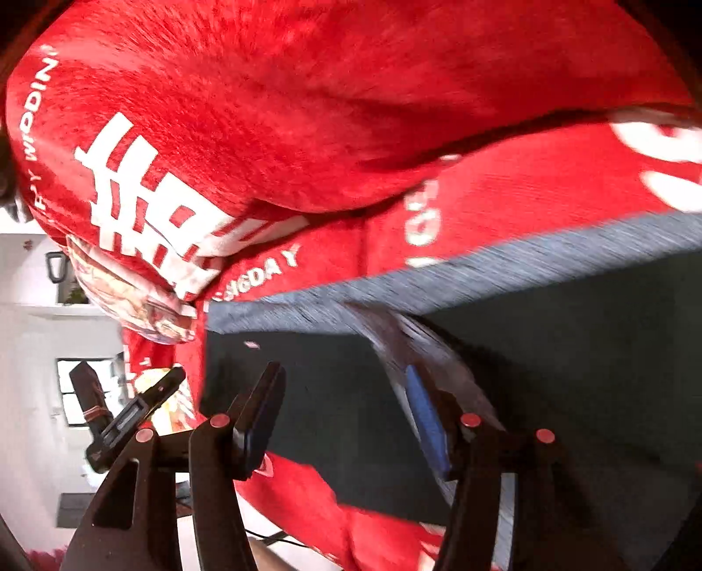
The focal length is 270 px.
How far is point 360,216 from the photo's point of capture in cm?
28.2

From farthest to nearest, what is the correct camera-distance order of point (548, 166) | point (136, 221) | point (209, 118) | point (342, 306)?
point (136, 221) > point (342, 306) > point (209, 118) > point (548, 166)

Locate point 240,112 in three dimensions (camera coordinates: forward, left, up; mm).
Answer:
(152, 75, 134)

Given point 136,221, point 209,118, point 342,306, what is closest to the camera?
point 209,118

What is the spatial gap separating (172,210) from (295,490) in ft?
1.192

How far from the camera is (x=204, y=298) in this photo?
0.474m

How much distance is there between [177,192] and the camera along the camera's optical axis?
0.206 meters

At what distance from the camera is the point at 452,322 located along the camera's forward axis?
168 millimetres

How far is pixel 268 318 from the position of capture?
12.16 inches

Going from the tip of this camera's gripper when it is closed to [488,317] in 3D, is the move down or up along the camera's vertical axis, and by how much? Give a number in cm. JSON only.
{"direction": "up", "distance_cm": 2.5}

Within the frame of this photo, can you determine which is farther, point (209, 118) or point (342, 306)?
point (342, 306)

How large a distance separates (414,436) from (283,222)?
0.247 m

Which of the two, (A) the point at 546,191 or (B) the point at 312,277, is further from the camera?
(B) the point at 312,277

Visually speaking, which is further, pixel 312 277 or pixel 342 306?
pixel 312 277

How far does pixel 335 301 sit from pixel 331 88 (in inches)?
6.72

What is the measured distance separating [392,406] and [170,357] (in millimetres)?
798

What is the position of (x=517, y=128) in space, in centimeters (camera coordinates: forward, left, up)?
(14.0, -12.8, 12.6)

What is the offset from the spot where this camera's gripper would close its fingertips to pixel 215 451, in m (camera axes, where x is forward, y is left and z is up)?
(-0.066, 0.038, -0.007)

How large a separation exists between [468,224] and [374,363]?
127mm

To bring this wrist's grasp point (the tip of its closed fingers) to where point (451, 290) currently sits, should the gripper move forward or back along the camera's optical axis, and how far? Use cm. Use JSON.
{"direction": "forward", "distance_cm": 4.3}

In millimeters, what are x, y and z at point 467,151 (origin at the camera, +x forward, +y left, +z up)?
(173, -95, 114)

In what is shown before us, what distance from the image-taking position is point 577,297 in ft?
0.359

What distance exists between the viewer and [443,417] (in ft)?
0.252

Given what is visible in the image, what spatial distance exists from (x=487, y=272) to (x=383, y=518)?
0.766 ft

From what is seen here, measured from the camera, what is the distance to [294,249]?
0.315 m

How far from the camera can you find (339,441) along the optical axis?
218 mm

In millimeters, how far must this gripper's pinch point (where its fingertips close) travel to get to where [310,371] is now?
134
